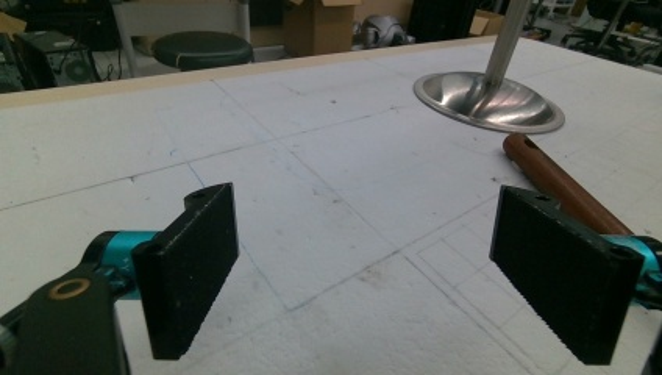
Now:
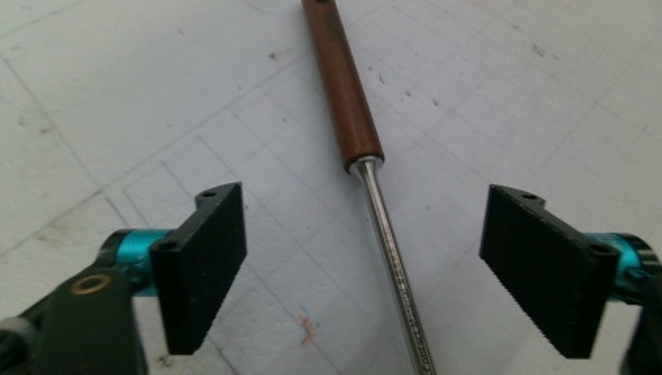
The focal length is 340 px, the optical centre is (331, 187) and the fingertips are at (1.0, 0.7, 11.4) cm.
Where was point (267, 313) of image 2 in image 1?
out of view
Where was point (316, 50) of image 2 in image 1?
[529, 179]
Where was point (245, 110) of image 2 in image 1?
[491, 212]
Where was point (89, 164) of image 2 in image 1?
[381, 230]
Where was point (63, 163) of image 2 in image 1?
[358, 225]
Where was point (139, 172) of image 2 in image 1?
[425, 242]
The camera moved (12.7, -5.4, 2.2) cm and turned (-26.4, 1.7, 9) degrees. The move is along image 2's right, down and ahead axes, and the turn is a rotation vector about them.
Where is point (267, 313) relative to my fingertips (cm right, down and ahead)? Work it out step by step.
Match in image 1: out of view, so can't triangulate
Estimated depth ≈ 12.5 cm
Right of the camera = (x − centre x) × depth / focal length = (267 − 331) × 12.5 / 340 = -2.4 cm
Down from the camera = (y − centre y) × depth / focal length = (313 − 187) × 12.5 / 340 = 4.6 cm
From the fingertips = (right, down, depth) − fingertips = (-2.4, 4.6, 12.5) − (1.0, 0.7, 11.4) = (-3.4, 3.9, 1.1) cm
Between the fingers? no
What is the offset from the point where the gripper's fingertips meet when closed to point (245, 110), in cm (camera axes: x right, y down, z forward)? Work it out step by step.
Match in image 1: (491, 212)
Lens distortion: small
With the camera's turn undone = (491, 212) rotated by (26.4, -1.7, -9) degrees = (482, 22)
Parallax in x = 482 − 245 = 237 px
Pixels from centre = 482 − 331 = 151 px
Depth = (focal length × move right − pixels from centre × move ahead) / parallax = (340 × 12.7 − 151 × 2.2) / 237 = (4318 − 332.2) / 237 = 3985.8 / 237 = 16.8 cm
Right of the camera = (x − centre x) × depth / focal length = (245 − 331) × 16.8 / 340 = -4.2 cm
Down from the camera = (y − centre y) × depth / focal length = (110 − 187) × 16.8 / 340 = -3.8 cm
From the fingertips = (right, down, depth) − fingertips = (-4.2, -3.8, 16.8) − (1.0, 0.7, 11.4) = (-5.2, -4.5, 5.4) cm
Between the fingers? no
